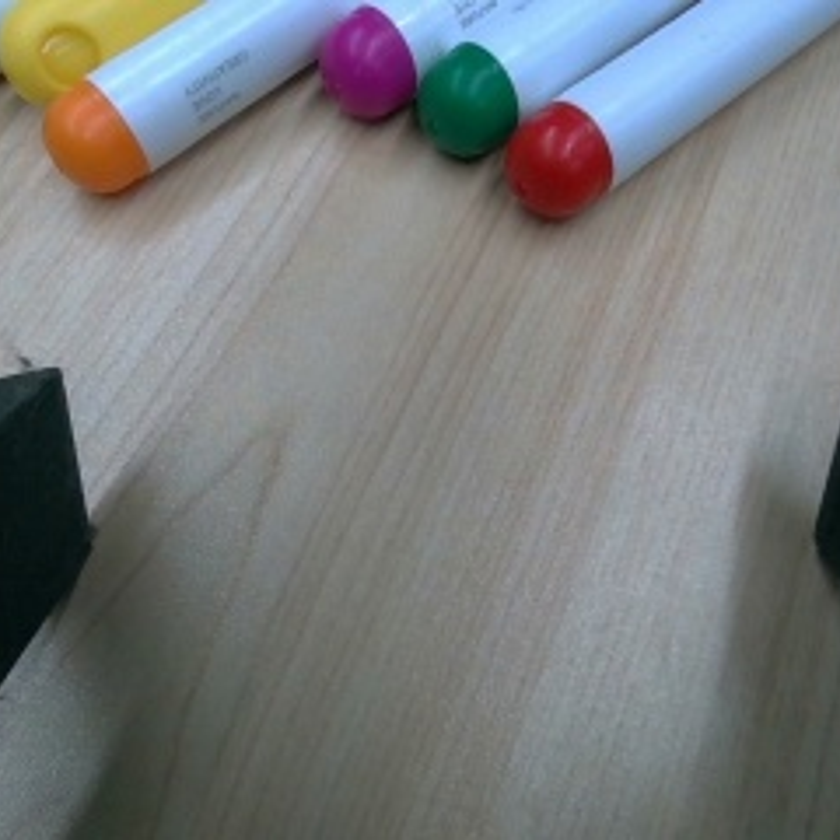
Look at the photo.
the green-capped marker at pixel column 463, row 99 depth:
4 inches
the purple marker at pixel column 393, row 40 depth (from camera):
4 inches
